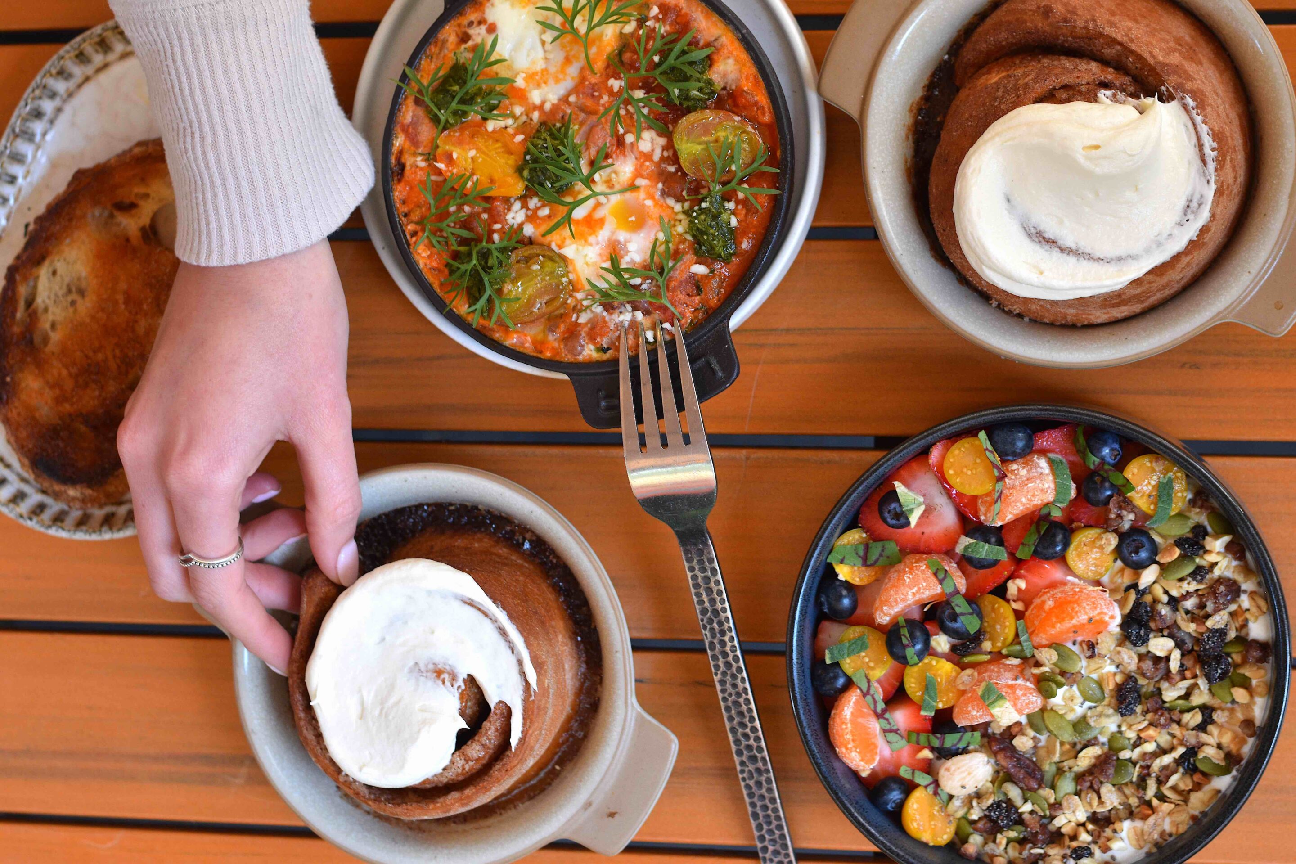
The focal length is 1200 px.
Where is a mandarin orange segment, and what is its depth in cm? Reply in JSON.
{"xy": [1071, 614], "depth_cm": 36.1}
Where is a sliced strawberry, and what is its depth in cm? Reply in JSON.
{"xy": [931, 518], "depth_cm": 37.4}
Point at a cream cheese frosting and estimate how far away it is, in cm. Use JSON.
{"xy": [1084, 193], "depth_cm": 31.6}
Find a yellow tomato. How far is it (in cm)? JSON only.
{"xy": [483, 157], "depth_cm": 35.5}
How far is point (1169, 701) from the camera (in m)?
0.374
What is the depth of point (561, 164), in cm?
34.6
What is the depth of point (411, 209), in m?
0.362
